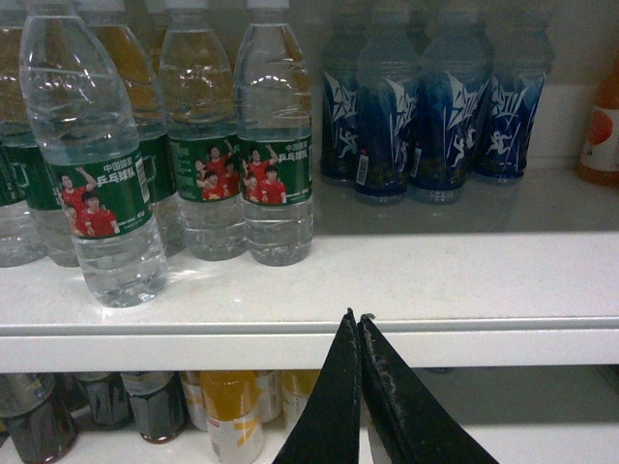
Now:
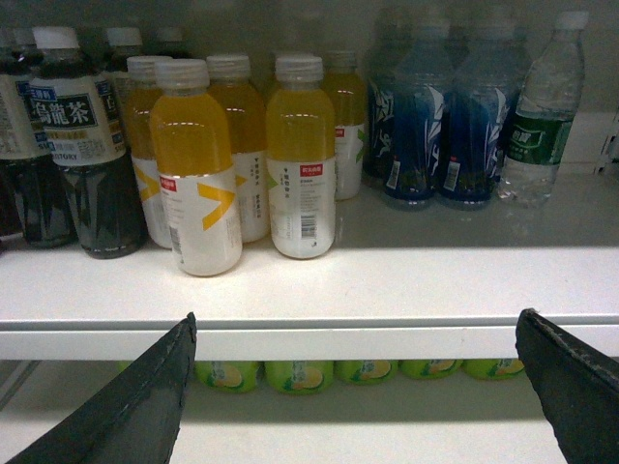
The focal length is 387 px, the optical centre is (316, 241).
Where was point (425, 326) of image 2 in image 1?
out of view
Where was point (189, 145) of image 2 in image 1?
[229, 404]
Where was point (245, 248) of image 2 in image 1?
[264, 433]
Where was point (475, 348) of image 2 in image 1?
out of view
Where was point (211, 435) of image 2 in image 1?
out of view
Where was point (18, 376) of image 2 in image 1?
out of view
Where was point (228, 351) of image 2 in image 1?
out of view
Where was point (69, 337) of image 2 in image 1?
out of view
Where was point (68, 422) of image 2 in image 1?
on the gripper
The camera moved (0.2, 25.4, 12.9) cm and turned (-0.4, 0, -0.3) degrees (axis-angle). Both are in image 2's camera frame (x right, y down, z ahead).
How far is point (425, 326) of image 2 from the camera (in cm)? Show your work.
In image 1: out of view, so can't triangulate
Estimated depth ≈ 32.3 cm
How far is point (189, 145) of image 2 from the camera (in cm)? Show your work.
In image 1: (229, 404)
Lens distortion: small
Corrected for the turn = (229, 404) rotated by (0.4, 0, 0.3) degrees = (228, 400)
Parallax in y = 400 − 145 = 255 px
Pixels from centre = 400 − 241 = 159 px
Depth = (focal length × move down − pixels from centre × move ahead) / parallax = (387 × 25.4 − 159 × 12.9) / 255 = (9829.8 − 2051.1) / 255 = 7778.7 / 255 = 30.5 cm
